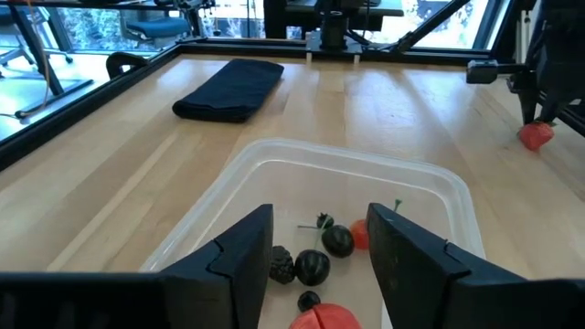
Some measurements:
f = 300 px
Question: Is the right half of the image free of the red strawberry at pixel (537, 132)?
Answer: No.

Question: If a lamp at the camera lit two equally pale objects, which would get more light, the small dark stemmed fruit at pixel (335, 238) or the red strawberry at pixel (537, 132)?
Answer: The small dark stemmed fruit.

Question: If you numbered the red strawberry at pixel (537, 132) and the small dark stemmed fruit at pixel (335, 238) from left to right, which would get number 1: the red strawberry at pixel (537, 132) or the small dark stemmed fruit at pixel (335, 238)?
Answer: The small dark stemmed fruit.

